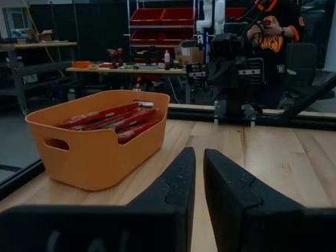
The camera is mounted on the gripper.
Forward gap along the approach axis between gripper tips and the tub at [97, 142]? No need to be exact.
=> 25 cm
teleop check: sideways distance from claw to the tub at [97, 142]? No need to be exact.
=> left: 14 cm
